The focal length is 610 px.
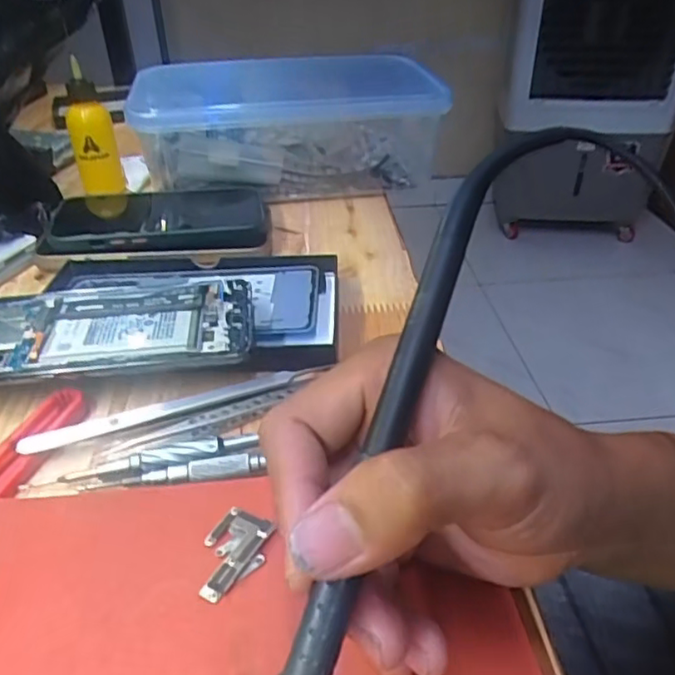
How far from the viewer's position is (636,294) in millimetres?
1579

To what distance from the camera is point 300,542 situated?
0.148m

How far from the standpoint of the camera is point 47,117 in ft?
2.162

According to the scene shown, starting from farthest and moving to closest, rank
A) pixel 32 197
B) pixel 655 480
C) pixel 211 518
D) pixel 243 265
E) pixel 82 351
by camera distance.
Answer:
pixel 32 197, pixel 243 265, pixel 82 351, pixel 211 518, pixel 655 480

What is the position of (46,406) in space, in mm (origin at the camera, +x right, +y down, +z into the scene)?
(-138, 33, 290)

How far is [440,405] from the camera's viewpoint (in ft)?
0.599

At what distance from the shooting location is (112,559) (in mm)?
229

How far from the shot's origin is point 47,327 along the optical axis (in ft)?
1.039

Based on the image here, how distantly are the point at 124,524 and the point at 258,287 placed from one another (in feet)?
0.573

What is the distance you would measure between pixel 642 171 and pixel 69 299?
163.8 centimetres

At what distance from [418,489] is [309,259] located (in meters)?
0.268

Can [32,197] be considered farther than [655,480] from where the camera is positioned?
Yes

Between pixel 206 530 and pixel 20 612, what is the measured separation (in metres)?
0.067

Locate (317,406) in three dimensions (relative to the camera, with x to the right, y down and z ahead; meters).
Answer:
(-0.006, 0.020, 0.180)

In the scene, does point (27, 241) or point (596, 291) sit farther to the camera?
point (596, 291)

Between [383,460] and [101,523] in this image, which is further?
[101,523]

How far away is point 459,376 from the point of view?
19.3cm

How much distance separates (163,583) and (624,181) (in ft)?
5.583

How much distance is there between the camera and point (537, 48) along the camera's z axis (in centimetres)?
133.5

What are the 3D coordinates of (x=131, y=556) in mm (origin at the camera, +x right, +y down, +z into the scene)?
(-77, 82, 229)

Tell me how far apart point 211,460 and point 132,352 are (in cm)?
7.3

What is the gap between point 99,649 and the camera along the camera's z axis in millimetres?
201

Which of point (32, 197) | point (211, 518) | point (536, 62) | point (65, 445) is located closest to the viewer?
point (211, 518)
